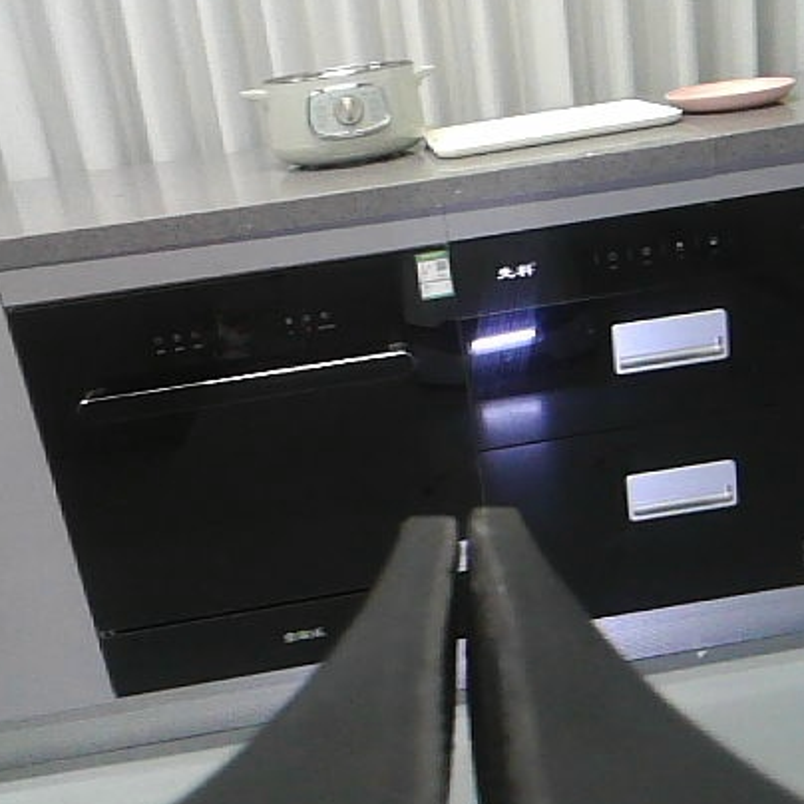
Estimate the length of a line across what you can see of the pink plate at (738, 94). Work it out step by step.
Physical size ≈ 17.4 cm
Edges: (670, 101), (790, 89)
Apparent size = √((790 − 670)² + (101 − 89)²) = 121 px
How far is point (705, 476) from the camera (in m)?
1.491
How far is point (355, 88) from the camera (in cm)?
153.4
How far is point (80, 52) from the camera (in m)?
1.828
